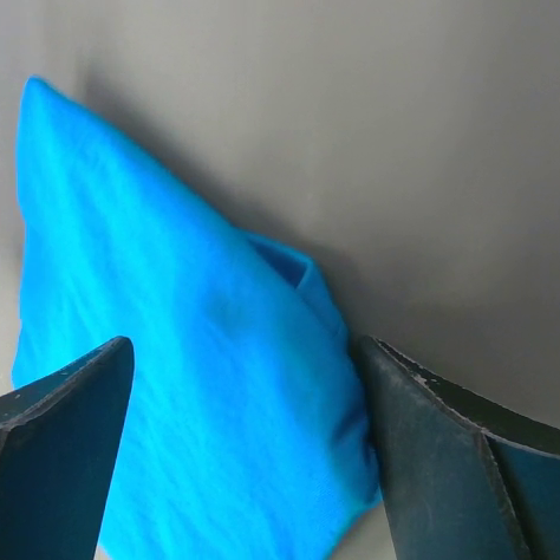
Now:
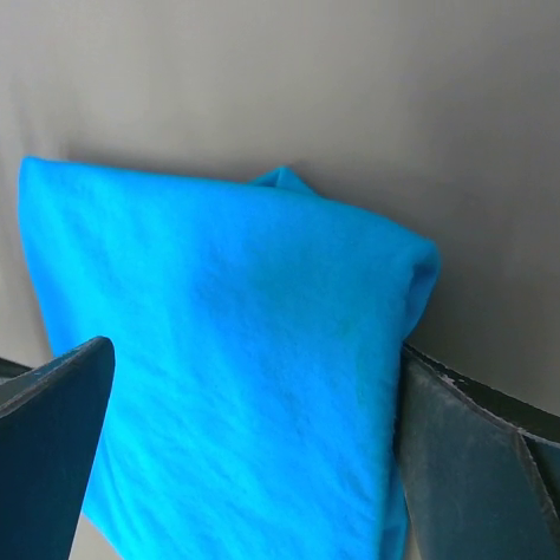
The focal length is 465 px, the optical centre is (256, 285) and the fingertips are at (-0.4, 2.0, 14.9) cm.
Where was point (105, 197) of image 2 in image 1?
[119, 183]
